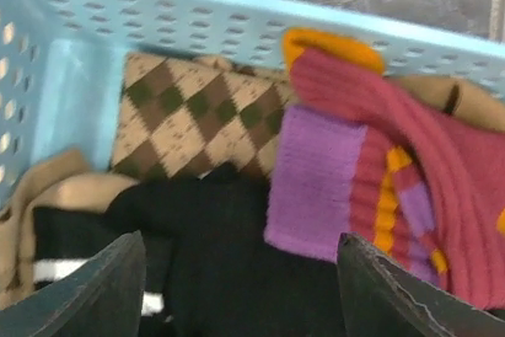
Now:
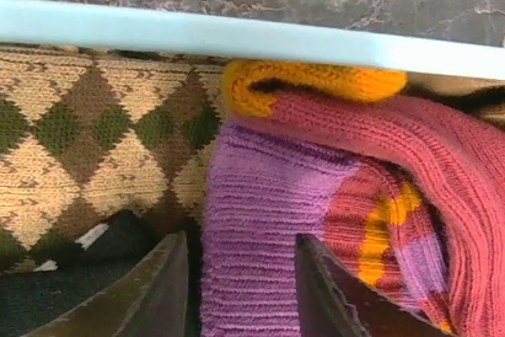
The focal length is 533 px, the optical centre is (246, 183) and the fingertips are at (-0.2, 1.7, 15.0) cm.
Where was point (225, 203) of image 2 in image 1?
[286, 158]
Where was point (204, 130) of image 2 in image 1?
[277, 123]
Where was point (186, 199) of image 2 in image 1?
[265, 165]
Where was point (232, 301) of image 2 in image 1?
[287, 210]
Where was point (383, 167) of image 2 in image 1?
[383, 131]
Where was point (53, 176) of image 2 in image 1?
[192, 133]
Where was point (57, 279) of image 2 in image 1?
[185, 185]
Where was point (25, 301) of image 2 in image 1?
[166, 197]
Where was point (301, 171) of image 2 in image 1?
[332, 136]
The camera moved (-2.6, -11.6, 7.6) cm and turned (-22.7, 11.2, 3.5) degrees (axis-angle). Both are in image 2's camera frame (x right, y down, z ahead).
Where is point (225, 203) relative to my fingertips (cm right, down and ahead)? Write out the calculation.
Same point in image 1: (286, 158)
Lens distortion: small
Corrected for the turn = (286, 158) rotated by (22.7, -11.2, -3.5) degrees = (170, -71)
Parallax in y = -71 - 203 = -274 px
Pixels from centre = -71 - 183 = -254 px
Depth = (focal length * move down - pixels from centre * move ahead) / parallax = (533 * (-11.6) - (-254) * 7.6) / (-274) = (-6182.8 - (-1930.4)) / (-274) = -4252.4 / (-274) = 15.5 cm
Right of the camera = (x - centre x) * depth / focal length = (225 - 246) * 15.5 / 533 = -0.6 cm
Down from the camera = (y - centre y) * depth / focal length = (203 - 183) * 15.5 / 533 = 0.6 cm
From the fingertips = (right, down, depth) - fingertips = (-0.6, 0.6, 15.5) - (-0.2, 1.7, 15.0) = (-0.4, -1.1, 0.5) cm
Would closing now pinch that exact spot? maybe
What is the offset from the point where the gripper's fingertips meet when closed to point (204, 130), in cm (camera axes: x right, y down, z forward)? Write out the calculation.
Same point in image 1: (277, 123)
Lens distortion: small
Corrected for the turn = (277, 123) rotated by (22.7, -11.2, -3.5) degrees = (156, -115)
Parallax in y = -115 - 130 = -245 px
Pixels from centre = -115 - 183 = -298 px
Depth = (focal length * move down - pixels from centre * move ahead) / parallax = (533 * (-11.6) - (-298) * 7.6) / (-245) = (-6182.8 - (-2264.8)) / (-245) = -3918 / (-245) = 16.0 cm
Right of the camera = (x - centre x) * depth / focal length = (204 - 246) * 16.0 / 533 = -1.3 cm
Down from the camera = (y - centre y) * depth / focal length = (130 - 183) * 16.0 / 533 = -1.6 cm
From the fingertips = (right, down, depth) - fingertips = (-1.3, -1.6, 16.0) - (-0.2, 1.7, 15.0) = (-1.1, -3.3, 1.0) cm
Would closing now pinch that exact spot? no
